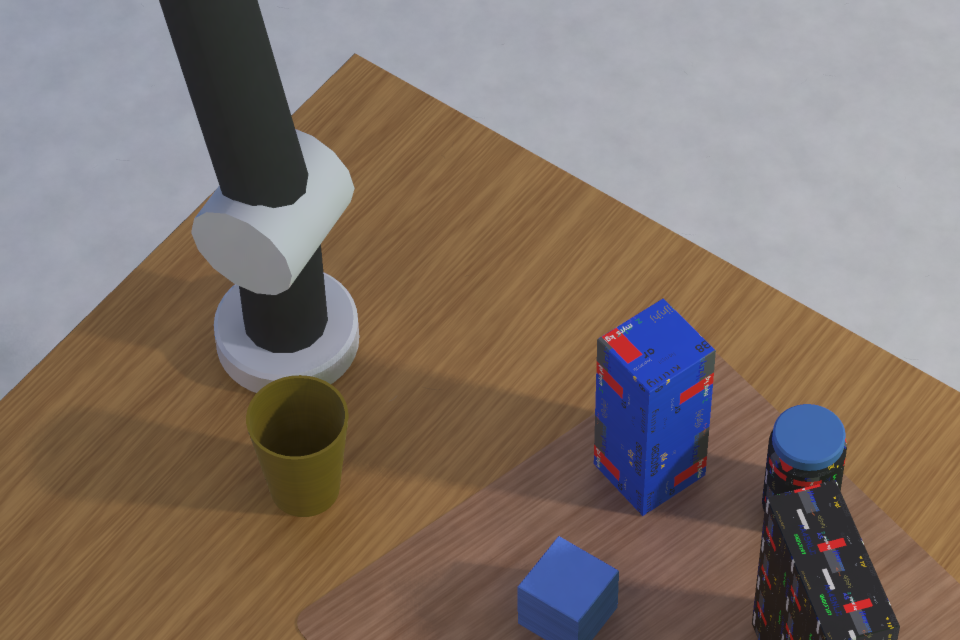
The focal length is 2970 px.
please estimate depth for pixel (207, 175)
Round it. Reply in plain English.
The depth is 3.8 m.
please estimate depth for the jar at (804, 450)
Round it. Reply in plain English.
The depth is 2.6 m.
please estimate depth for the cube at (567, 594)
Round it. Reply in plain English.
The depth is 2.6 m.
